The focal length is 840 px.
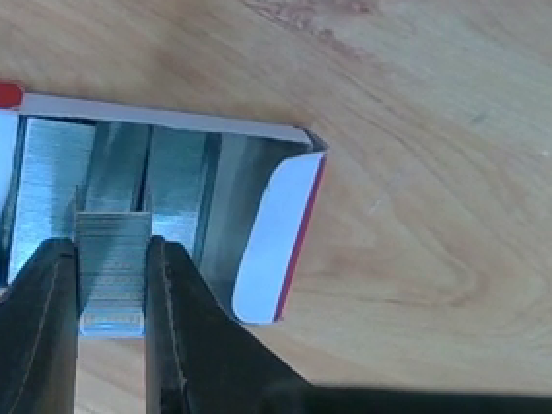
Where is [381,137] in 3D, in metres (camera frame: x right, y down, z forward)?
(0.019, -0.013, 0.161)

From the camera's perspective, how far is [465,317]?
18.5cm

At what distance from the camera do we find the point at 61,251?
13.3 centimetres

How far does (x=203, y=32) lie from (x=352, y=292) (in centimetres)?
6.4

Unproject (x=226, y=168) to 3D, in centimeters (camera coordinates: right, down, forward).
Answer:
(-0.9, -0.7, 15.0)

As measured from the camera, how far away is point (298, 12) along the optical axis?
0.481 ft

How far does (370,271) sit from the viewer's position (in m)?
0.176

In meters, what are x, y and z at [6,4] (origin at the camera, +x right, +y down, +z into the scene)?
(-0.046, -0.035, 0.137)

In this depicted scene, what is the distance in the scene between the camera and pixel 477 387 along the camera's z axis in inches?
7.68

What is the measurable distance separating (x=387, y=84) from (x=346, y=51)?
10 mm

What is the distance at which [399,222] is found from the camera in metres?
0.171

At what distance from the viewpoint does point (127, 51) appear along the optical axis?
0.145 m

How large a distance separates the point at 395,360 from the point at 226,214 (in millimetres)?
58

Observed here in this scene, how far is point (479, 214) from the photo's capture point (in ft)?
0.566

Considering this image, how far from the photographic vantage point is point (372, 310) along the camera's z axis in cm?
18.1
